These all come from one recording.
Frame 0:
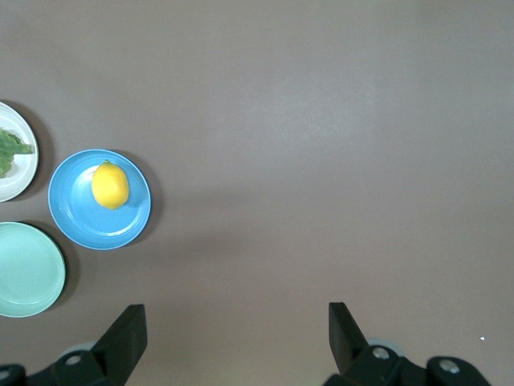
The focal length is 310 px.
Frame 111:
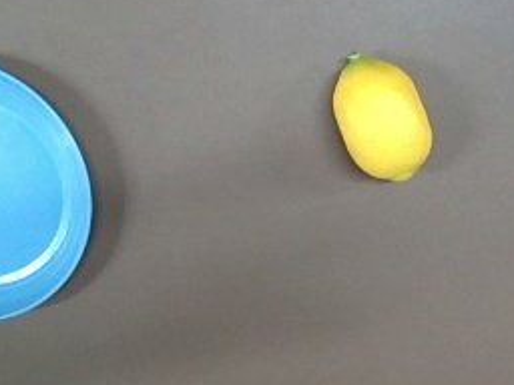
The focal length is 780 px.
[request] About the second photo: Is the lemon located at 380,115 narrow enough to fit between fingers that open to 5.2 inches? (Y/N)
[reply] Y
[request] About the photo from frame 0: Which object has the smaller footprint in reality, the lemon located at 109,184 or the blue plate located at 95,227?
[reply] the lemon
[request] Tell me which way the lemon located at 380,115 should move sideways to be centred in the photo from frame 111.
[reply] left
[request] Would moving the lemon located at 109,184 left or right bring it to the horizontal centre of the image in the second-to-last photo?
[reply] right
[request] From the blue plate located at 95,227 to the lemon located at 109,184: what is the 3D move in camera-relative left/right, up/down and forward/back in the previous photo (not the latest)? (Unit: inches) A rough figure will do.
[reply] right by 2 inches, up by 3 inches, back by 2 inches
